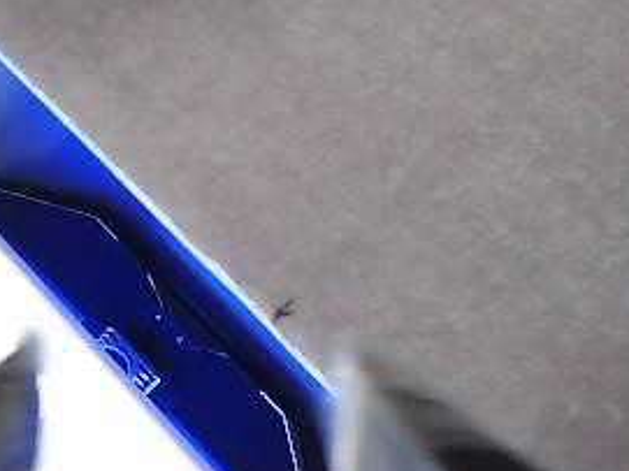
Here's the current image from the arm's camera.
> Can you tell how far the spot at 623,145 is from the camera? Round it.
~0.38 m
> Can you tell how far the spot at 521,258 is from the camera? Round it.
~0.38 m
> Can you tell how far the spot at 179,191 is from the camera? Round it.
~0.39 m
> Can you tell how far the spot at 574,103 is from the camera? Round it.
~0.39 m
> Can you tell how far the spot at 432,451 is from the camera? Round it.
~0.10 m
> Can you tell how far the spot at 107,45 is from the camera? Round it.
~0.40 m
